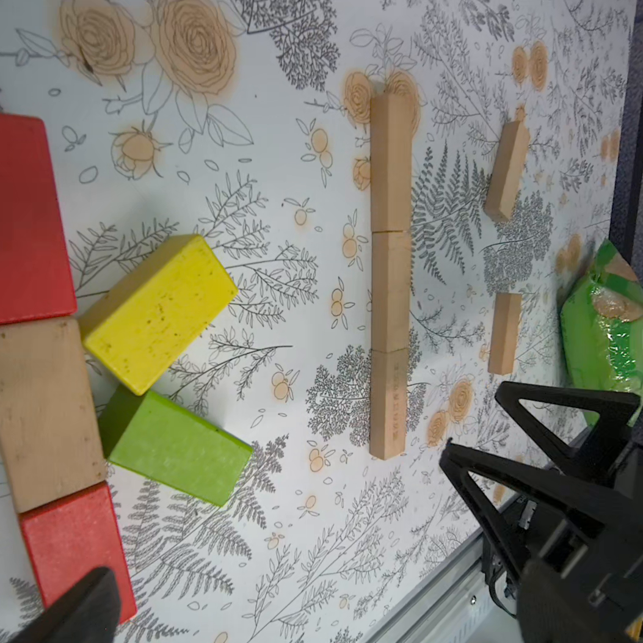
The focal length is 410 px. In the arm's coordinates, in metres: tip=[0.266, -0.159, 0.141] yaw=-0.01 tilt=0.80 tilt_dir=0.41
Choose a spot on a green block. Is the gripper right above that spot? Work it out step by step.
Green block: pixel (157, 438)
Spot straight below the gripper: (148, 455)
Error right in the image ≈ 0.004 m
Error up in the image ≈ 0.006 m
Image right, in the arm's axes = (cos(yaw), sin(yaw)) = (cos(-0.01), sin(-0.01)) = (1.000, -0.010)
Image up, in the arm's axes = (-sin(yaw), cos(yaw)) = (0.010, 1.000)
Move = error right · image right + error up · image up = 0.004 · (1.000, -0.010) + 0.006 · (0.010, 1.000) = (0.004, 0.006) m
Target = tip + move = (0.266, -0.159) + (0.004, 0.006) = (0.270, -0.153) m
Distance to move = √(0.004² + 0.006²) = 0.007 m
Lined up (within 0.02 m)? 0.007 < 0.02, so yes
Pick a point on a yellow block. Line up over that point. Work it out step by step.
Yellow block: pixel (161, 306)
Spot straight below the gripper: (148, 455)
Error right in the image ≈ 0.008 m
Error up in the image ≈ 0.055 m
Image right, in the arm's axes = (cos(yaw), sin(yaw)) = (cos(-0.01), sin(-0.01)) = (1.000, -0.010)
Image up, in the arm's axes = (-sin(yaw), cos(yaw)) = (0.010, 1.000)
Move = error right · image right + error up · image up = 0.008 · (1.000, -0.010) + 0.055 · (0.010, 1.000) = (0.009, 0.055) m
Target = tip + move = (0.266, -0.159) + (0.009, 0.055) = (0.275, -0.104) m
Distance to move = √(0.009² + 0.055²) = 0.056 m
Lined up to begin with (within 0.02 m)? 0.056 ≥ 0.02, so no
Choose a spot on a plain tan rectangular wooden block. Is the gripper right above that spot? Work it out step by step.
Plain tan rectangular wooden block: pixel (31, 359)
Spot straight below the gripper: (148, 455)
Error right in the image ≈ -0.034 m
Error up in the image ≈ 0.042 m
Image right, in the arm's axes = (cos(yaw), sin(yaw)) = (cos(-0.01), sin(-0.01)) = (1.000, -0.010)
Image up, in the arm's axes = (-sin(yaw), cos(yaw)) = (0.010, 1.000)
Move = error right · image right + error up · image up = -0.034 · (1.000, -0.010) + 0.042 · (0.010, 1.000) = (-0.034, 0.042) m
Target = tip + move = (0.266, -0.159) + (-0.034, 0.042) = (0.232, -0.117) m
Distance to move = √((-0.034)² + 0.042²) = 0.054 m
Lined up (within 0.02 m)? 0.054 ≥ 0.02, so no
